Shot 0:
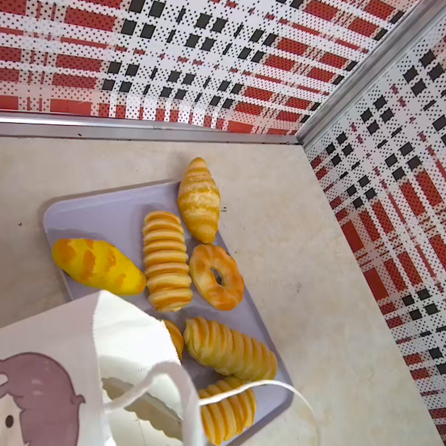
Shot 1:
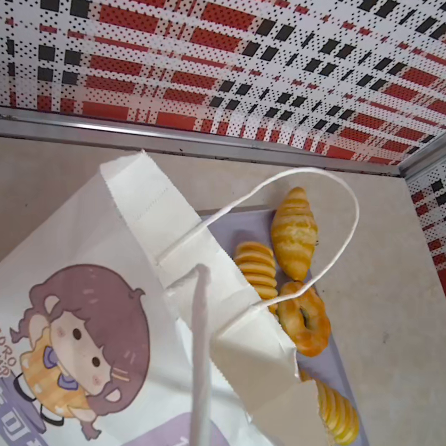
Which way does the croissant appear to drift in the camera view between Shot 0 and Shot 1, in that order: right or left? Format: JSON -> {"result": "right"}
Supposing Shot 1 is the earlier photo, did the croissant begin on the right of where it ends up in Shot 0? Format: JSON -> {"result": "yes"}
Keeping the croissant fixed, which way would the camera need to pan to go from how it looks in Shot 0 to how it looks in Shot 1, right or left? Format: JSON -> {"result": "left"}
